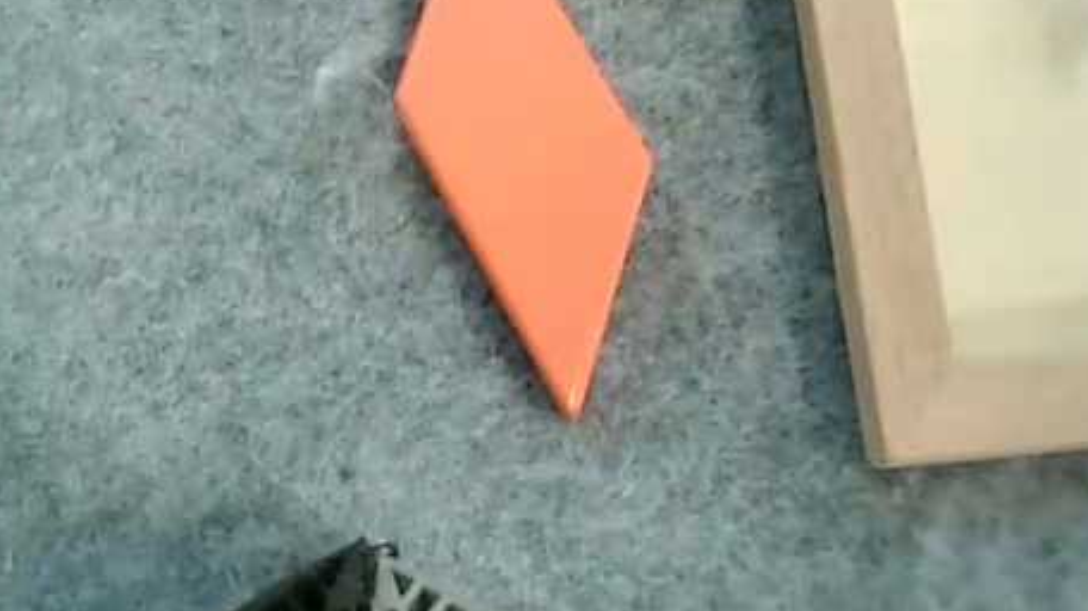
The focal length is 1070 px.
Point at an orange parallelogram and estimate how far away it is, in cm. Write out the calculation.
Position in the image: (523, 144)
Endpoints: (440, 193), (617, 95)
Apparent size = √((617 - 440)² + (193 - 95)²) = 202 px
Actual size ≈ 2.6 cm
Depth = focal length × actual size / apparent size = 1070 × 2.6 / 202 = 13.8 cm
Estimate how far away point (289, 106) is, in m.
0.152
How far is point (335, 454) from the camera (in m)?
0.143
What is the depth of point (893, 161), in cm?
13.2
